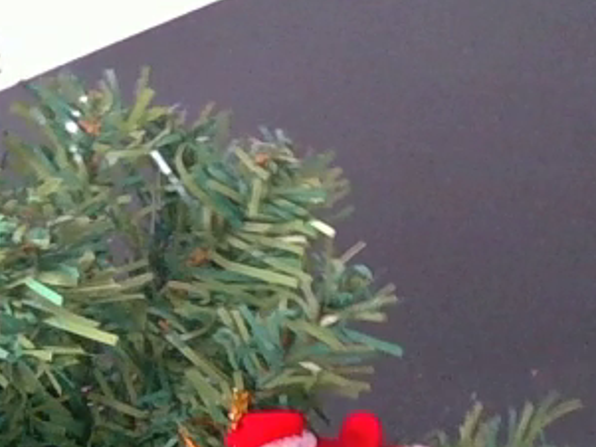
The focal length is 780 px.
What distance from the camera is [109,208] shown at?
194mm

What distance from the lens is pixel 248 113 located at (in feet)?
1.89

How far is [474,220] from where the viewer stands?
428 millimetres

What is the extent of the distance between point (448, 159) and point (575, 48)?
9.5 cm

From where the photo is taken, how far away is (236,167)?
17.6 centimetres

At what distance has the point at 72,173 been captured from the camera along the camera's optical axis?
0.19 metres

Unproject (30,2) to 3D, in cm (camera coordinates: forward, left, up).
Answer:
(69.7, 23.5, 19.3)

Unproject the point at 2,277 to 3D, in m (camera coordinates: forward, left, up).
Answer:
(0.122, 0.046, -0.009)

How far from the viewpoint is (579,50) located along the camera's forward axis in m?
0.45

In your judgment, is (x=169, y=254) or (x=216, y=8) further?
(x=216, y=8)

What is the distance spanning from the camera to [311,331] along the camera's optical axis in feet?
0.58

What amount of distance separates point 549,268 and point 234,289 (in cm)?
25.1

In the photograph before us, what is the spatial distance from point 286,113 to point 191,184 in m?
0.38

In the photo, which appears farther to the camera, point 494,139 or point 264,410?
point 494,139

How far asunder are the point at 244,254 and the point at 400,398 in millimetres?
240

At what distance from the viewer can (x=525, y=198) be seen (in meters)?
0.42

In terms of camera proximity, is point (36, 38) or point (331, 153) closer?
point (331, 153)

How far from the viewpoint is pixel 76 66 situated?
2.455ft

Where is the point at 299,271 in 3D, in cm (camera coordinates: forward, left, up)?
(17.8, 0.0, -1.1)

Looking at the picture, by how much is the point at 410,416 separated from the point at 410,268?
0.09 m

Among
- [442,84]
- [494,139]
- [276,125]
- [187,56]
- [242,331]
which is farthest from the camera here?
[187,56]

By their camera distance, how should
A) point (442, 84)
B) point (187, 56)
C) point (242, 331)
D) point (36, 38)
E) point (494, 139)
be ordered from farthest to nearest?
point (36, 38)
point (187, 56)
point (442, 84)
point (494, 139)
point (242, 331)

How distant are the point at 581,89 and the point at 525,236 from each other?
9.4cm
